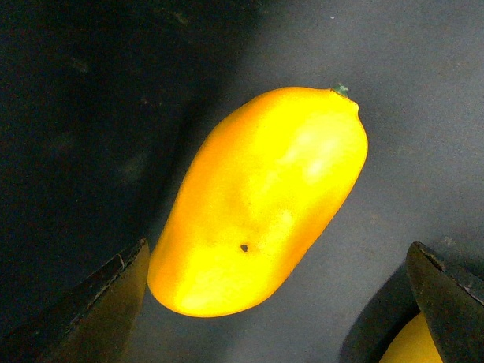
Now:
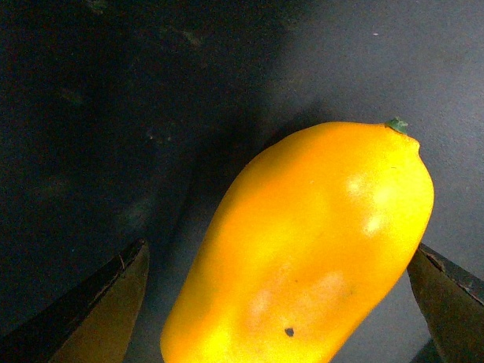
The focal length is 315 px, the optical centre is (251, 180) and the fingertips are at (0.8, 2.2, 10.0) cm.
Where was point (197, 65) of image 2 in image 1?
[184, 41]
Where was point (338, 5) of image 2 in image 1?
out of view
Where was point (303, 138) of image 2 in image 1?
[259, 103]
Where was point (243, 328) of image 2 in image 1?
[207, 249]
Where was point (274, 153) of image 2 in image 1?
[236, 117]
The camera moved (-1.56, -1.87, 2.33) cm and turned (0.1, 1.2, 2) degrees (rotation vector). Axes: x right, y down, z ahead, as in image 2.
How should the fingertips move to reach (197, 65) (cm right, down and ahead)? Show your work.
In image 1: (184, 41)
Lens distortion: small
Without the rotation = (184, 41) rotated by (-0.1, -1.2, -2) degrees = (172, 44)
Shift in x = 172 - 197 = -25 px
Pixels from centre = 172 - 251 = -79 px
Depth = (focal length * move right - pixels from centre * move ahead) / shift = (315 * (-1.56) - (-79) * 2.33) / (-25) = (-491.4 - (-184.07)) / (-25) = -307.33 / (-25) = 12.3 cm
Right of the camera = (x - centre x) * depth / focal length = (197 - 251) * 12.3 / 315 = -2.1 cm
Down from the camera = (y - centre y) * depth / focal length = (65 - 180) * 12.3 / 315 = -4.5 cm
From the fingertips = (right, down, depth) - fingertips = (-2.1, -4.5, 12.3) - (0.8, 2.2, 10.0) = (-2.9, -6.7, 2.3) cm
Would the fingertips close on that exact spot? no
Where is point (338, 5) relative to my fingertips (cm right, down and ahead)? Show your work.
In image 1: out of view, so can't triangulate
Estimated depth ≈ 11.3 cm
Right of the camera = (x - centre x) * depth / focal length = (338 - 251) * 11.3 / 315 = 3.1 cm
Down from the camera = (y - centre y) * depth / focal length = (5 - 180) * 11.3 / 315 = -6.3 cm
From the fingertips = (right, down, depth) - fingertips = (3.1, -6.3, 11.3) - (0.8, 2.2, 10.0) = (2.3, -8.5, 1.3) cm
Would the fingertips close on that exact spot? no
